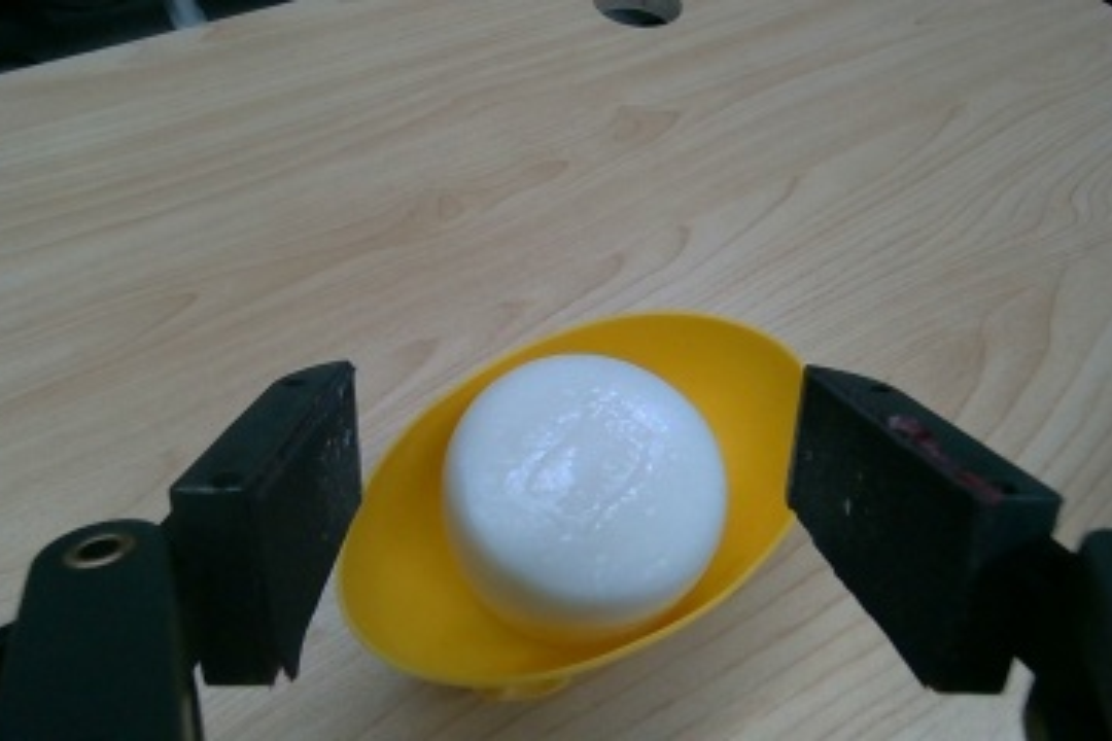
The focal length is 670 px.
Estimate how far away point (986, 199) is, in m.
0.29
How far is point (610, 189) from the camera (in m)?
0.29
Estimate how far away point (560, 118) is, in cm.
31.3
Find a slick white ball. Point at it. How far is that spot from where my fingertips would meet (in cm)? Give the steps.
Where the fingertips would meet: at (567, 415), depth ≈ 11.4 cm
Slick white ball: at (585, 489), depth ≈ 14.4 cm
Forward = object depth - fingertip depth = 14.4 - 11.4 = 3.0 cm
Right of the fingertips ≈ 0.7 cm
Down from the fingertips ≈ 1.8 cm
Total distance = √(forward² + right² + down²) = √(3.0² + 0.7² + 1.8²) = 3.6 cm
